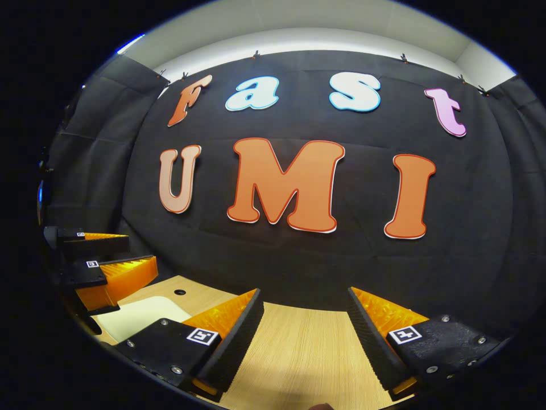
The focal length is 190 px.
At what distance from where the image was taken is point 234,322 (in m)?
0.091

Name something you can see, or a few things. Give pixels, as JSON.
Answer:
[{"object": "cream suitcase", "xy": [140, 315]}]

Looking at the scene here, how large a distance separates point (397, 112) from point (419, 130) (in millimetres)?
100

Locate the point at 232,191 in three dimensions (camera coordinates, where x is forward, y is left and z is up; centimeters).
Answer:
(59.9, 13.4, 5.2)

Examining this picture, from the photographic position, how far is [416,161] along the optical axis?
1.364 feet

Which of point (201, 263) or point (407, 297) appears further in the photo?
point (201, 263)

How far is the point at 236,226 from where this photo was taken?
60.5 cm

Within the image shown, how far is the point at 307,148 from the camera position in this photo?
515 mm

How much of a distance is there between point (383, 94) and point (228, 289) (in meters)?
1.032

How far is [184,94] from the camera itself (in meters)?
0.714

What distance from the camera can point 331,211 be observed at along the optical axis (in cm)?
50.4

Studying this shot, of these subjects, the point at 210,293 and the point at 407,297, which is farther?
the point at 210,293

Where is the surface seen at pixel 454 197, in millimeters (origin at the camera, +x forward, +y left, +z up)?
(373, -582, 35)

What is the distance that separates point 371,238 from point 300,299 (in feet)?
1.178

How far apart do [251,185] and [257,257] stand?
0.883 feet

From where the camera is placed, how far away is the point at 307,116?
20.45 inches

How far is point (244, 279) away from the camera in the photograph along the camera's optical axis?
0.635 metres

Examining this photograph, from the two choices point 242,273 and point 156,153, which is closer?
point 242,273
